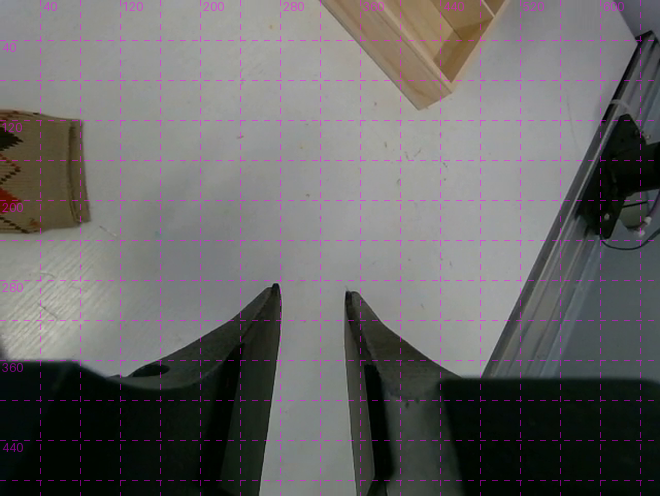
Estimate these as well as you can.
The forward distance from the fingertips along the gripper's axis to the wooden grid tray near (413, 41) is twenty-nine centimetres.
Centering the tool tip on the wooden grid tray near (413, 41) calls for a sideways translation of eight centimetres right.
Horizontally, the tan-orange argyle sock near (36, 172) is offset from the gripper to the left.
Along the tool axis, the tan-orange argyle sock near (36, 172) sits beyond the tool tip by twelve centimetres.
